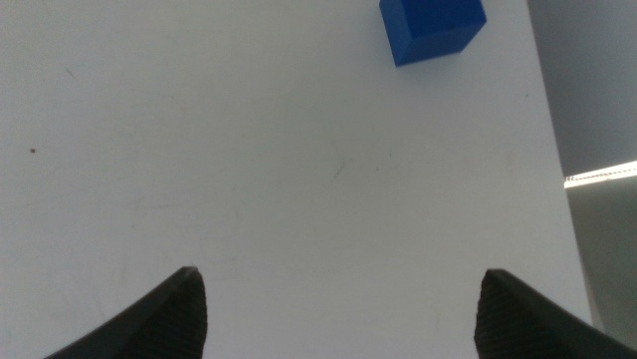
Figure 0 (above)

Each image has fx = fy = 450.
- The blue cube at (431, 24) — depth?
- The estimated depth of the blue cube at (431, 24) from the camera is 0.281 m.
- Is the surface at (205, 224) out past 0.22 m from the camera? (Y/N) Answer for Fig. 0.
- Y.
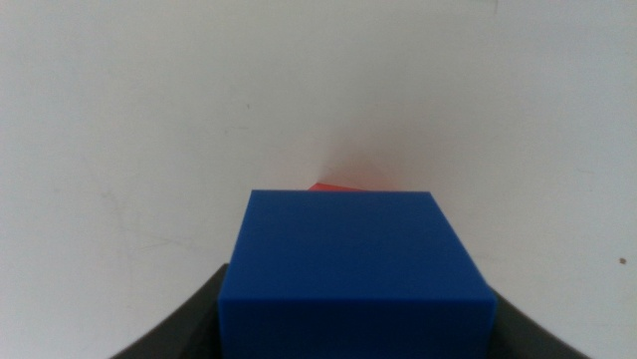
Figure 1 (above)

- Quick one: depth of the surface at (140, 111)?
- The camera sees the surface at (140, 111) at a depth of 0.240 m.
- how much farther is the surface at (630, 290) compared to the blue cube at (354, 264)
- The difference in camera distance, the surface at (630, 290) minus the blue cube at (354, 264), is 0.129 m.
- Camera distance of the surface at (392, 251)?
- Seen from the camera, the surface at (392, 251) lies at a depth of 0.120 m.
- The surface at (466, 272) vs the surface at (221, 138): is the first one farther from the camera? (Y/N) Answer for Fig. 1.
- N.
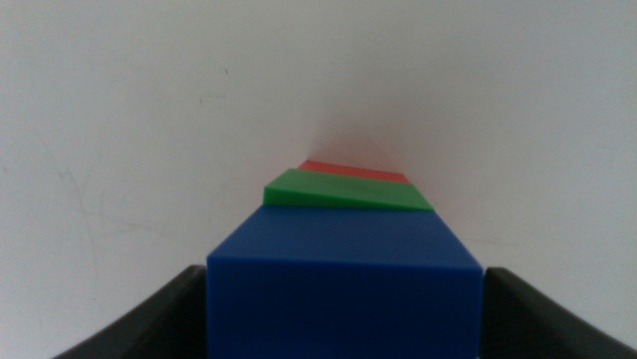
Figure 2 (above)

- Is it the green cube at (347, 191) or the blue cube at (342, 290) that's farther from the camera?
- Of the green cube at (347, 191) and the blue cube at (342, 290), the one farther from the camera is the green cube.
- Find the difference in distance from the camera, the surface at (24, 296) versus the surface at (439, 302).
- From the viewpoint, the surface at (24, 296) is farther than the surface at (439, 302) by approximately 0.139 m.
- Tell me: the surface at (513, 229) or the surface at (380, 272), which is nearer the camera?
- Between the surface at (513, 229) and the surface at (380, 272), the one closer to the camera is the surface at (380, 272).
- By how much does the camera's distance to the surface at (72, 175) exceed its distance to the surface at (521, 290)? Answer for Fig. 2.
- The additional distance from the camera to the surface at (72, 175), beyond the surface at (521, 290), is 0.123 m.
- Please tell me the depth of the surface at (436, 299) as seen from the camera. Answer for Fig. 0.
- The camera sees the surface at (436, 299) at a depth of 0.314 m.
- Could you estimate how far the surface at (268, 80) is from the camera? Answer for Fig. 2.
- The depth of the surface at (268, 80) is 0.218 m.
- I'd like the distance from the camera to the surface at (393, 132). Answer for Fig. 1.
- The estimated depth of the surface at (393, 132) from the camera is 0.238 m.
